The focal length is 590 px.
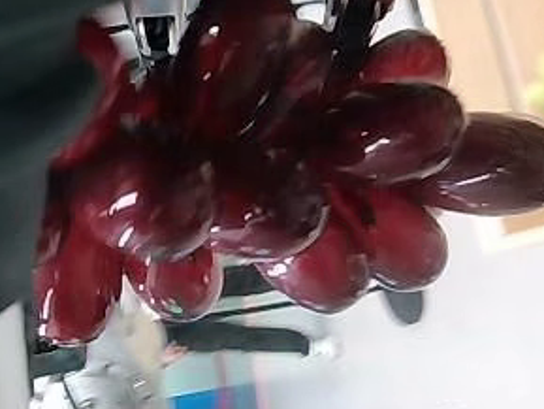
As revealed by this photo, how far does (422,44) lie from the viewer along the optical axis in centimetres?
14.0

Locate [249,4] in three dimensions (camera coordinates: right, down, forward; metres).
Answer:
(-0.004, -0.035, 0.109)

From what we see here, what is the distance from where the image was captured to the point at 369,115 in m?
0.114

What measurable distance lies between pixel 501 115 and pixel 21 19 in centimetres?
10.3

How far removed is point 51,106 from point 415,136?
7.1cm

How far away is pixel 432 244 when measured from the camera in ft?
0.423

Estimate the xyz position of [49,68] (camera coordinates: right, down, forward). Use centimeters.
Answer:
(-2.3, -1.4, 5.9)

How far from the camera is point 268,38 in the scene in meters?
0.111

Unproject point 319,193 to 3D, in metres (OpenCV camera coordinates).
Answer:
(0.008, -0.002, 0.115)

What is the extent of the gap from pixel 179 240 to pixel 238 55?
1.37 inches

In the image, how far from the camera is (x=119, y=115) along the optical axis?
0.113 m

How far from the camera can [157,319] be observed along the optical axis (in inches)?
12.77

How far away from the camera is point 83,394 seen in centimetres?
29.5

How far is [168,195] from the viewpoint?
0.102 m

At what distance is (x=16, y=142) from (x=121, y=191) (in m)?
0.045

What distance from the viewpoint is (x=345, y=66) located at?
13.2 cm

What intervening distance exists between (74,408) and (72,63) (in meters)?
0.270
